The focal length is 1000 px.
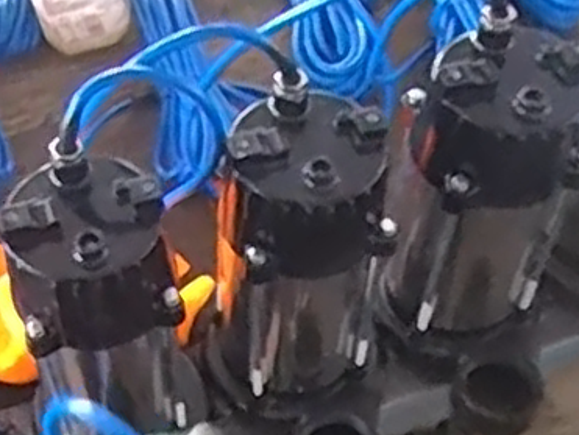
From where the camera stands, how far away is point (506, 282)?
2.256ft

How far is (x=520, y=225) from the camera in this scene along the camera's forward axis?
64.8 centimetres

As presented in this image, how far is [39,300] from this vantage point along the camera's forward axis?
51.1cm

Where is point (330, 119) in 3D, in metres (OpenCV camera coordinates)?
(0.021, -0.053, 0.556)

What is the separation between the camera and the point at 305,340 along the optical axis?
0.669 meters

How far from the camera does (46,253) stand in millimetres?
503

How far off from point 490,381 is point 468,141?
0.191 metres

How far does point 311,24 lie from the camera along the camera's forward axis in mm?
856

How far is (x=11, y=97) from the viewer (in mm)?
887

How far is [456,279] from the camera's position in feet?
2.203

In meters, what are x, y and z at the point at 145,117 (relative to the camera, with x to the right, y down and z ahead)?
(-0.122, -0.085, 0.844)

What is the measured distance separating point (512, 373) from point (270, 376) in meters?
0.159

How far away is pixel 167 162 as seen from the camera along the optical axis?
2.656 ft

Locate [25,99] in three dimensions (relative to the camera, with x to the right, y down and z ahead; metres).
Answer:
(-0.240, -0.109, 0.893)

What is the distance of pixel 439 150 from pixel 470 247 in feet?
0.296

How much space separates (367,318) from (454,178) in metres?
0.129

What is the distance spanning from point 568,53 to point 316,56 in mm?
310

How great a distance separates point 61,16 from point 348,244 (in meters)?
0.412
